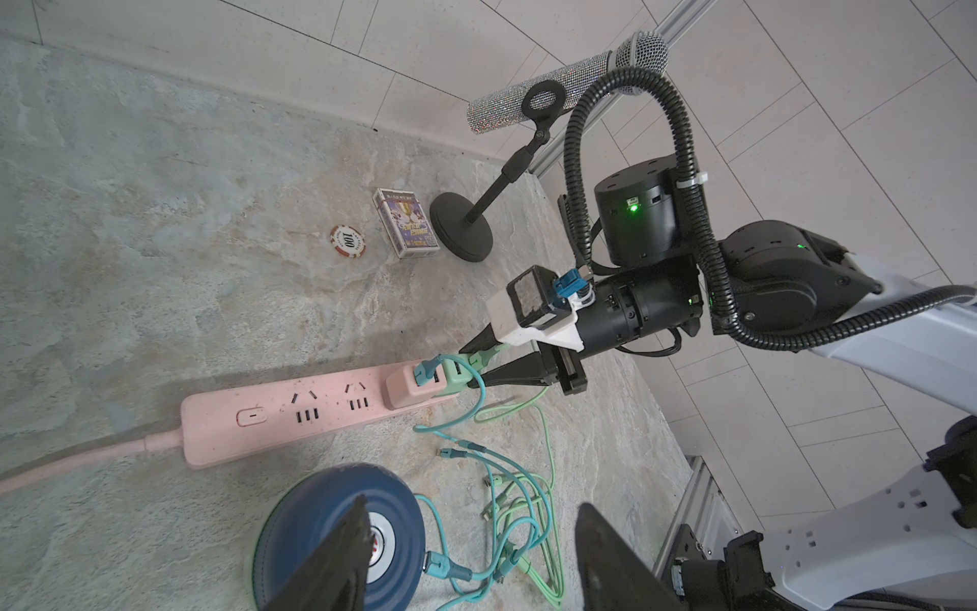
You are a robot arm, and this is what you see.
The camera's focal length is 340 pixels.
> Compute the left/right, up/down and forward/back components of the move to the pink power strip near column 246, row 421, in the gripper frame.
left 15.7 cm, down 7.6 cm and forward 11.9 cm
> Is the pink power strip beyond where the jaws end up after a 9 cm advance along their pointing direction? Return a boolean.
true
